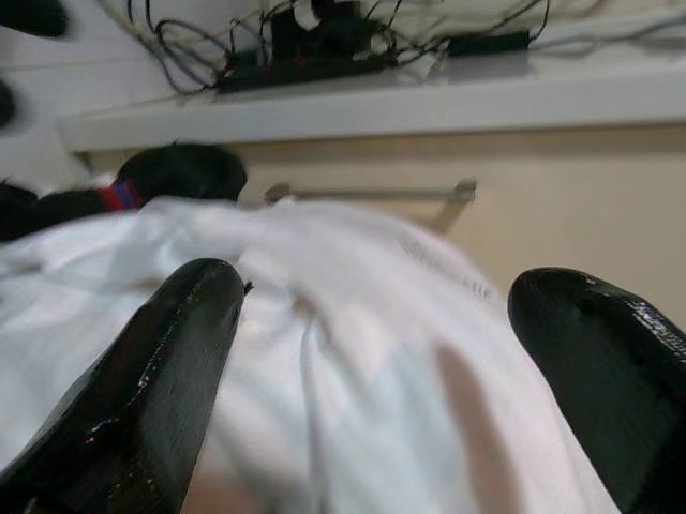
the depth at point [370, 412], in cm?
11.2 cm
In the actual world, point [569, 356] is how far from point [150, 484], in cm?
7.5 cm
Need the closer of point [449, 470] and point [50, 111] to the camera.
Point [449, 470]
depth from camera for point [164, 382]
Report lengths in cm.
6.4 cm
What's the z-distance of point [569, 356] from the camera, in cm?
8.1 cm
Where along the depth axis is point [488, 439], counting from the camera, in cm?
11.8 cm
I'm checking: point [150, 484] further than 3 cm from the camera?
Yes
